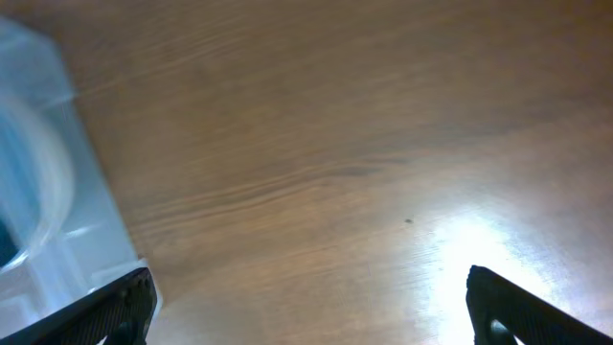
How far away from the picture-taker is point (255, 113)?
1.136ft

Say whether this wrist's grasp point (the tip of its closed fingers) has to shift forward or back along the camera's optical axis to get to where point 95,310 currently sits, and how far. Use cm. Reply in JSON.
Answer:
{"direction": "back", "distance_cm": 2.5}

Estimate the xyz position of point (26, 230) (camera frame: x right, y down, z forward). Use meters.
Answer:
(-0.285, 0.061, 0.316)

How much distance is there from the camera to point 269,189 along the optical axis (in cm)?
35.8

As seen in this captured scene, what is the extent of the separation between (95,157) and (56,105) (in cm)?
7.2

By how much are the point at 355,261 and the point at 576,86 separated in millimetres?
302

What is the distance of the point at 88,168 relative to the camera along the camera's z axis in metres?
0.365

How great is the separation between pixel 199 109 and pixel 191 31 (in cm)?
8.5

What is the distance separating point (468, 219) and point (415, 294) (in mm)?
108

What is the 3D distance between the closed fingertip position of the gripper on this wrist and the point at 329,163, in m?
0.261

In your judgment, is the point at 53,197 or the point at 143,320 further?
the point at 53,197

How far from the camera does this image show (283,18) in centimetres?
33.0

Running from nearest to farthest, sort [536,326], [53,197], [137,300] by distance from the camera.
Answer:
[536,326] < [137,300] < [53,197]

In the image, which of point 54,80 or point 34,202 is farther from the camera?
point 54,80

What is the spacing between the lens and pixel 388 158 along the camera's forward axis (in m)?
0.347

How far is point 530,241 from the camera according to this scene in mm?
353

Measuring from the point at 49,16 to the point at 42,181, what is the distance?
0.193 meters

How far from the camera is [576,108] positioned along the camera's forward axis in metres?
0.329

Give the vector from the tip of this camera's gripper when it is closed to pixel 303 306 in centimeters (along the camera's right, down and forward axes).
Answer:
(0.0, 13.0, 28.4)

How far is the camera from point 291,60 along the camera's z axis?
0.336 metres

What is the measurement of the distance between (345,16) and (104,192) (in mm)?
341

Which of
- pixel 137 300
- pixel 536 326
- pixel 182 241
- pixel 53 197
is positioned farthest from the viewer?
pixel 182 241

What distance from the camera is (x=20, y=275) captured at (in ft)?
1.284

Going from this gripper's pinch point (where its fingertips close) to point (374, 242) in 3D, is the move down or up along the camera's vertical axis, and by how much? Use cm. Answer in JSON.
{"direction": "down", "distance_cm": 4.8}

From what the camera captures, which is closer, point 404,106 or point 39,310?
point 404,106

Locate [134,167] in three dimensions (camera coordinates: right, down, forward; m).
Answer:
(-0.198, -0.005, 0.362)

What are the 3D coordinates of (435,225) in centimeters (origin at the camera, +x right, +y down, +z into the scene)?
(15.1, 6.2, 35.5)
